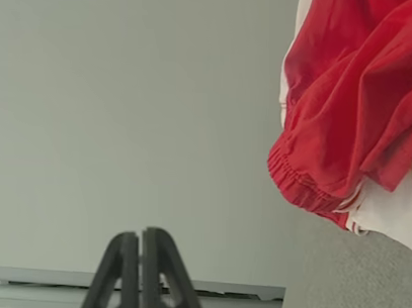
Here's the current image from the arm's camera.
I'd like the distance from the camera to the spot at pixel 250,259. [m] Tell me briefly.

Depth: 0.794 m.

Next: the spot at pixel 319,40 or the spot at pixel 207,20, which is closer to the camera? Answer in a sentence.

The spot at pixel 319,40 is closer.

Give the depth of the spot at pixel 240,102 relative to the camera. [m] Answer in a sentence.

Its depth is about 0.732 m.

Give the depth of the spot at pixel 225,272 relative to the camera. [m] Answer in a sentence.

It's roughly 0.796 m from the lens.

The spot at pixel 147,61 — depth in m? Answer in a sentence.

It's roughly 0.705 m from the lens.

